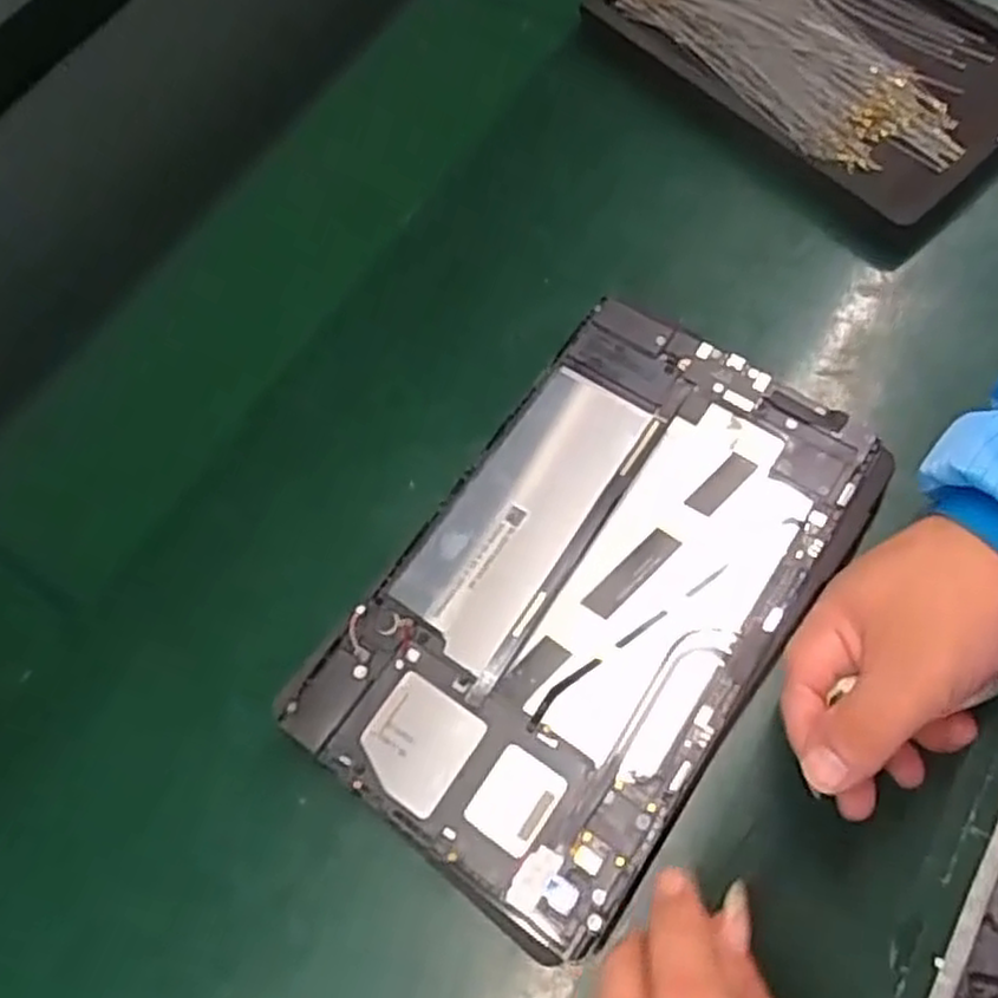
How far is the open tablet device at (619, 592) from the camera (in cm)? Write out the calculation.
Opposite edges: (844, 410), (459, 890)
Real size ≈ 25.8 cm
Size in pixels = √((844 − 459)² + (890 − 410)²) = 615 px
Focal length ≈ 860 px
Distance = focal length × real size / size in pixels = 860 × 25.8 / 615 = 36.1 cm
